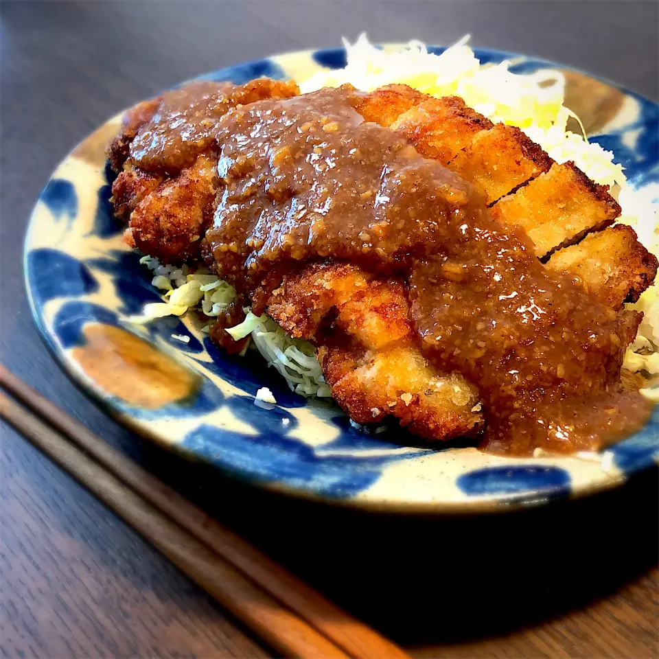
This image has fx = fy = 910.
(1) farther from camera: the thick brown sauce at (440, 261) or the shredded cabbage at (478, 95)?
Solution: shredded cabbage
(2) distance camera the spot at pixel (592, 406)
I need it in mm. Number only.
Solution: 250
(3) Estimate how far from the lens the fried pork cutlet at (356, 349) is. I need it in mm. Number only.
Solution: 272
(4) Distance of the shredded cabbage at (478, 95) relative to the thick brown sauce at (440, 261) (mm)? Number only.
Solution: 132
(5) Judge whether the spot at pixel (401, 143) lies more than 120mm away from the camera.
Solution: Yes
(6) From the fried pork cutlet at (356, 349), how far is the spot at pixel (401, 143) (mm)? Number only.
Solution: 64
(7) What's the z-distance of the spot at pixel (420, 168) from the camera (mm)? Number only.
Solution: 267
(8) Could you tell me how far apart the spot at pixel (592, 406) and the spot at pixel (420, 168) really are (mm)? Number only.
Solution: 84
